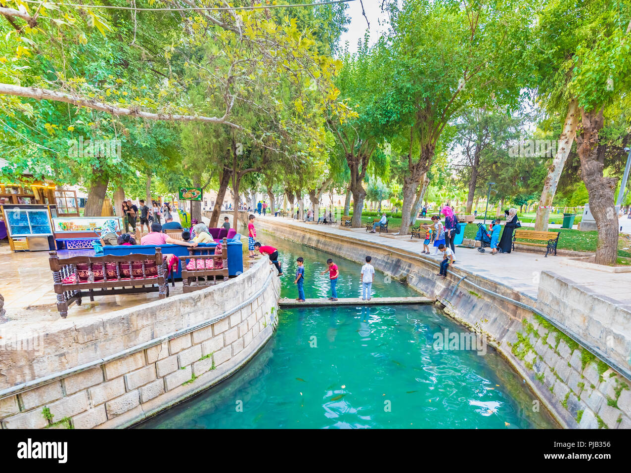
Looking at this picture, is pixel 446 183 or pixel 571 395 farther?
pixel 446 183

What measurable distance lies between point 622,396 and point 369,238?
13.7 metres

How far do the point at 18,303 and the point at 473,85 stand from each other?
18.2 meters

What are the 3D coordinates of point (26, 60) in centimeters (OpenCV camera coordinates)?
(-877, -536, 817)

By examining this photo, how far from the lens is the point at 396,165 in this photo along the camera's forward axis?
32371 millimetres

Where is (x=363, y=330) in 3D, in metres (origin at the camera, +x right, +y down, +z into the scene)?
(1.32, 2.61, 7.48)

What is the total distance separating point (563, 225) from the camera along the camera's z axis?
838 inches

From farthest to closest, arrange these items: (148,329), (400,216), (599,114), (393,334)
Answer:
1. (400,216)
2. (599,114)
3. (393,334)
4. (148,329)

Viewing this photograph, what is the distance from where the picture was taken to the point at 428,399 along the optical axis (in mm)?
4941

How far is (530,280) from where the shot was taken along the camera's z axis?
290 inches

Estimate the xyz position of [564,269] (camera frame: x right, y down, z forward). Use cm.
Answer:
(783, 103, 855)

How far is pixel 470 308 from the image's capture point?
7783 mm

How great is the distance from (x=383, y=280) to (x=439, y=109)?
10276mm

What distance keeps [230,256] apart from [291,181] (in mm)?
9287

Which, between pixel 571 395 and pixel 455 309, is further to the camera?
pixel 455 309

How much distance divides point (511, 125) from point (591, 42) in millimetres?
25543

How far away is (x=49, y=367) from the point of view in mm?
3322

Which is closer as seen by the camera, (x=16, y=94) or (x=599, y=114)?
(x=16, y=94)

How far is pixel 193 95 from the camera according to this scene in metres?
11.7

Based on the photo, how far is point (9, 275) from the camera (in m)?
6.69

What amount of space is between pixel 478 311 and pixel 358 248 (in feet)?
30.7

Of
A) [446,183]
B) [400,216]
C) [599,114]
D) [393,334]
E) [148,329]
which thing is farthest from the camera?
[446,183]

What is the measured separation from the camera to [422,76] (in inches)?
537
